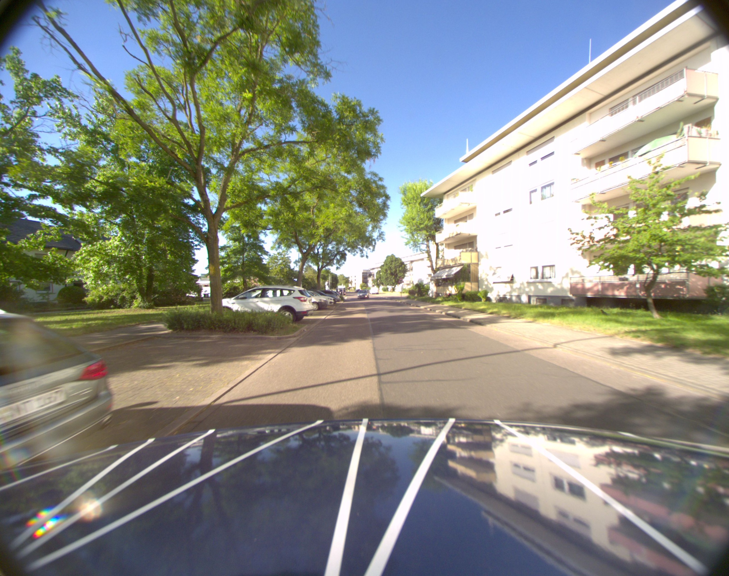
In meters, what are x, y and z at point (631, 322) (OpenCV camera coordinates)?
(9.14, 1.07, 8.81)

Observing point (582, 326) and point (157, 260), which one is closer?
point (582, 326)

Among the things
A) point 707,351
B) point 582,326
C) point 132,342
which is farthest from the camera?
point 582,326

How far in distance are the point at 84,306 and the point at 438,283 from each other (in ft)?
117

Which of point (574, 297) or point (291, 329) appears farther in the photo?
point (574, 297)

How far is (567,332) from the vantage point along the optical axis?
8504mm

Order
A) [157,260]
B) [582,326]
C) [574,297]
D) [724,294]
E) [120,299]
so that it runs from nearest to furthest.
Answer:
1. [582,326]
2. [724,294]
3. [574,297]
4. [157,260]
5. [120,299]

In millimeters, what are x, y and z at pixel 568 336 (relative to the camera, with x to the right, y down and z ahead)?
(6343, 1420, 8017)

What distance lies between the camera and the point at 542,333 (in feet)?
28.0

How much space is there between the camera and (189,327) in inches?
325

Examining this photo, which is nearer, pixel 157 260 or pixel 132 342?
pixel 132 342

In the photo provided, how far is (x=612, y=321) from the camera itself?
914 cm

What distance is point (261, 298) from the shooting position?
11052 mm

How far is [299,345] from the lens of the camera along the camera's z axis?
7.87m

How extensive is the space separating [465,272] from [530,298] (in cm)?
598

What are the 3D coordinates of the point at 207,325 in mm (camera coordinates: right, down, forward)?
(-5173, 1140, 8365)

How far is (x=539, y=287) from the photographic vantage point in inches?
711

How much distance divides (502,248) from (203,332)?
21.6m

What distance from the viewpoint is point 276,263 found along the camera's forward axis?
56689 millimetres

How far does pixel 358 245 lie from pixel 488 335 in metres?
29.1

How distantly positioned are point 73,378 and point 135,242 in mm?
20714

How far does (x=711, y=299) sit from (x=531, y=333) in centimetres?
771

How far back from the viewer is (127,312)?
18.3 metres
